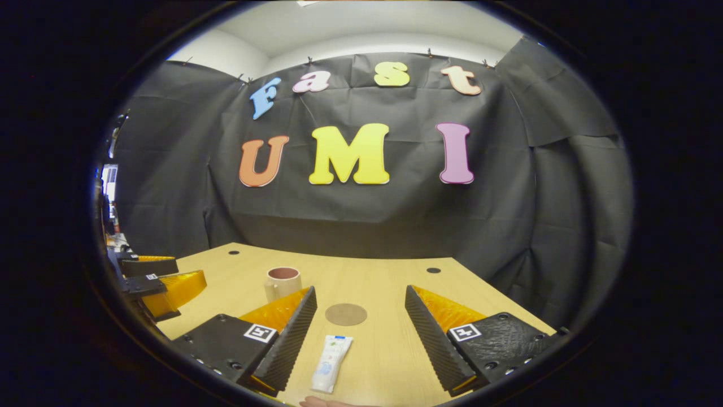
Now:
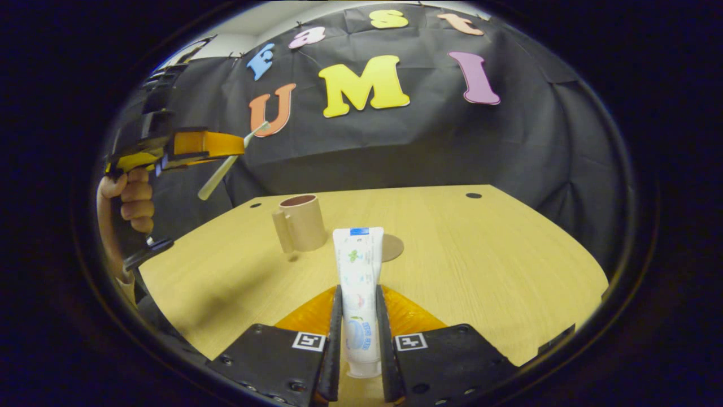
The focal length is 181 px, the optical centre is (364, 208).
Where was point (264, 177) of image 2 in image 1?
[244, 226]
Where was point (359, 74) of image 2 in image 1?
[348, 143]
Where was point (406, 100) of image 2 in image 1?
[386, 178]
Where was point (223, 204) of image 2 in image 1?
[200, 240]
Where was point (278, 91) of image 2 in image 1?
[271, 141]
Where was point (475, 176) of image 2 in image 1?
[438, 250]
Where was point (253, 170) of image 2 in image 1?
[234, 216]
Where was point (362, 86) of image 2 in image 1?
[349, 157]
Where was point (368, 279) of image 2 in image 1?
[343, 348]
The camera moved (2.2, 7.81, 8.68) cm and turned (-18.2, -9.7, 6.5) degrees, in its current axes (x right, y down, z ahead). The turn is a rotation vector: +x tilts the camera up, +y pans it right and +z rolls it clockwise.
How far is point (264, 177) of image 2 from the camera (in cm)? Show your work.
In image 1: (244, 226)
Lens distortion: too large to triangulate
Depth by eye ≈ 79.5 cm
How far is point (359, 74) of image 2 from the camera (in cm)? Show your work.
In image 1: (348, 143)
Lens distortion: too large to triangulate
Depth by eye ≈ 55.1 cm
